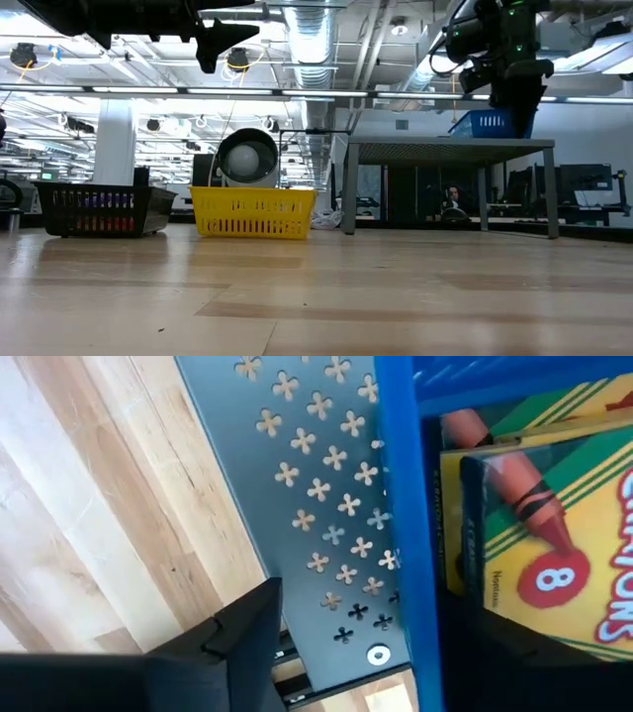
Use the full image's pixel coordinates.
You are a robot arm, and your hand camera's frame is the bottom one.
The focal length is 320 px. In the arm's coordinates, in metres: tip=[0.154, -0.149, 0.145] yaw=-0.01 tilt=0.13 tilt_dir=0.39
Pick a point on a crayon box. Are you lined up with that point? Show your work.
Crayon box: at (554, 554)
Spot straight below the gripper: (343, 580)
Error right in the image ≈ 0.057 m
Error up in the image ≈ 0.017 m
Image right, in the arm's axes = (cos(yaw), sin(yaw)) = (cos(-0.01), sin(-0.01)) = (1.000, -0.010)
Image up, in the arm's axes = (-sin(yaw), cos(yaw)) = (0.010, 1.000)
Move = error right × image right + error up × image up = 0.057 × (1.000, -0.010) + 0.017 × (0.010, 1.000) = (0.057, 0.016) m
Target = tip + move = (0.154, -0.149) + (0.057, 0.016) = (0.211, -0.133) m
Length of the move = √(0.057² + 0.016²) = 0.059 m
Lined up (within 0.02 m)? 0.059 ≥ 0.02, so no
